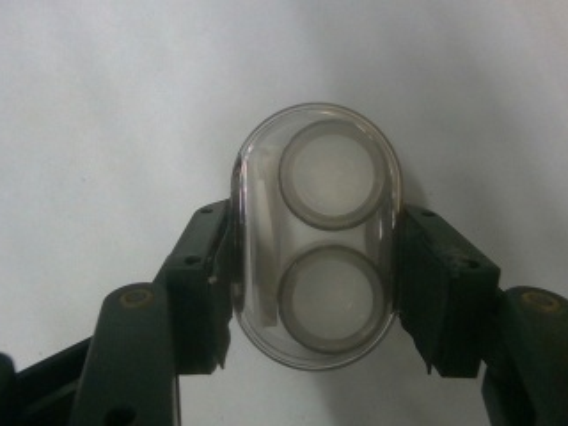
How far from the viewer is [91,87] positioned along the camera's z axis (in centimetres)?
13.6

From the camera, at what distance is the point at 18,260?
135 mm

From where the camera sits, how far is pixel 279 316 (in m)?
0.084

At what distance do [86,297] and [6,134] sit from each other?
0.217ft

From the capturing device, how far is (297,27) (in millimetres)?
134

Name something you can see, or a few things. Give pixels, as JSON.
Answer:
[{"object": "clear oval case", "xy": [316, 242]}]

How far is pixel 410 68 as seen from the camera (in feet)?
0.433

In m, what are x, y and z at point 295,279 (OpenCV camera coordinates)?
(0.002, 0.013, 0.077)

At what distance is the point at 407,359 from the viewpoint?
5.13 inches

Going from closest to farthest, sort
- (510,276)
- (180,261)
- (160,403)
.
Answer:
1. (160,403)
2. (180,261)
3. (510,276)

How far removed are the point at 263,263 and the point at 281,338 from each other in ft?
0.059

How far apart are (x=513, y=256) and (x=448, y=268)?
0.254 feet

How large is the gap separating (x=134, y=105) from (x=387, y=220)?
0.100 m

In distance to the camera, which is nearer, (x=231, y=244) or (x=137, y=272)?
(x=231, y=244)

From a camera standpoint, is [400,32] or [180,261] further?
[400,32]

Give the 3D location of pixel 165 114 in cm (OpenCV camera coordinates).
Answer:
(-4.2, -3.5, 13.5)

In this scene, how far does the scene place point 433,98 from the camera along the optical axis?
5.18 inches

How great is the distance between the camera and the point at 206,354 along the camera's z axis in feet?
0.237
